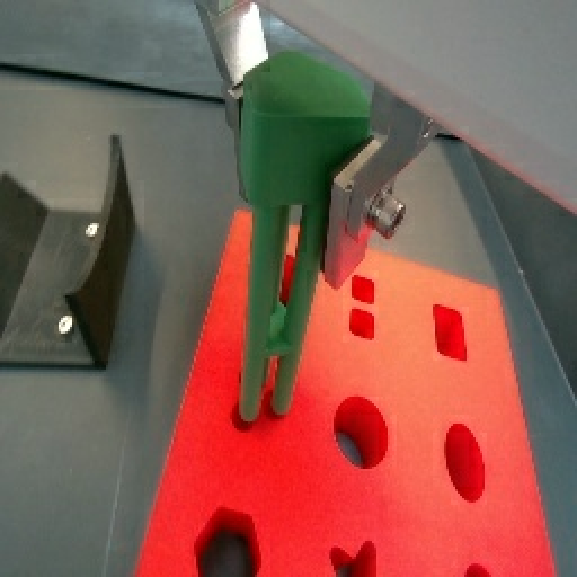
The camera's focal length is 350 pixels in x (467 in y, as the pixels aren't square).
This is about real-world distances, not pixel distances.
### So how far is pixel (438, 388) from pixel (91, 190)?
343 mm

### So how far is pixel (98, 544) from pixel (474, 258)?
394 mm

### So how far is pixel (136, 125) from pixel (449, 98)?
412 mm

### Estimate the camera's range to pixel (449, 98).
65 mm

